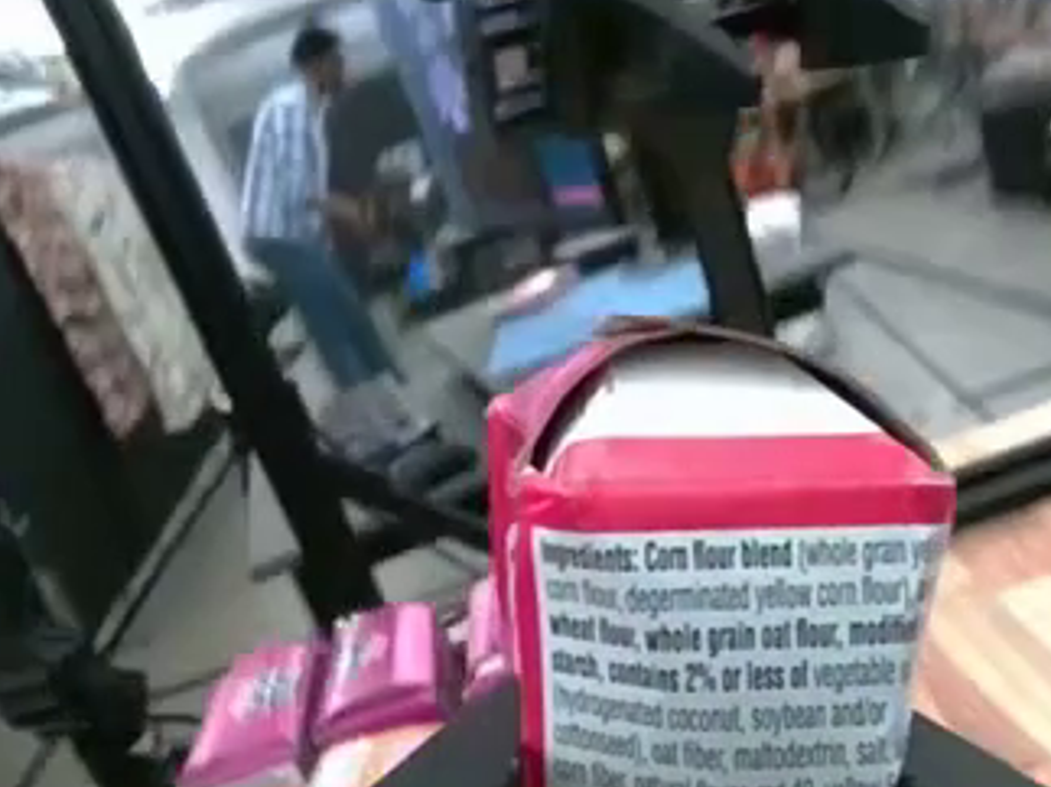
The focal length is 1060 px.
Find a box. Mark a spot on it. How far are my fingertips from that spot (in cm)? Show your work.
Where the fingertips would meet: pixel (679, 721), depth ≈ 10.9 cm
Box: pixel (730, 515), depth ≈ 7.8 cm
Forward = object depth − fingertip depth = 7.8 − 10.9 = -3.1 cm
Right of the fingertips ≈ 0.1 cm
Down from the fingertips ≈ -2.0 cm
Straight-line distance = √(forward² + right² + down²) = √((-3.1)² + 0.1² + (-2.0)²) = 3.7 cm
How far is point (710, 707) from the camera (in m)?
0.082
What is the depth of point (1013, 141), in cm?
527.7
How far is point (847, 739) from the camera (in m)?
0.082
